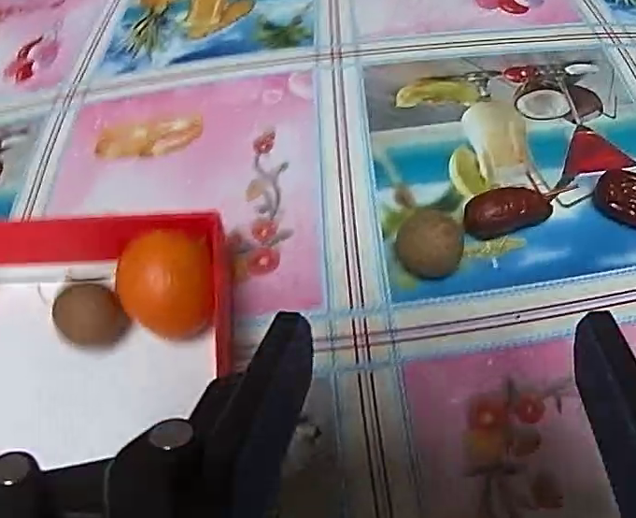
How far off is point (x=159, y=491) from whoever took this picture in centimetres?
~7.3 cm
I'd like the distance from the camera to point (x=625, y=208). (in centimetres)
~18.5 cm
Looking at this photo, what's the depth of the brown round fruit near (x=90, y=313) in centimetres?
~17.6 cm
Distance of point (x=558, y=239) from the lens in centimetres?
~19.4 cm
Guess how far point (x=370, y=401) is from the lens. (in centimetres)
~17.1 cm
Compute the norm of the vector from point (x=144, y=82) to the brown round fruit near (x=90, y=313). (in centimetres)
~14.7 cm
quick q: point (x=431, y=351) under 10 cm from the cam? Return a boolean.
False
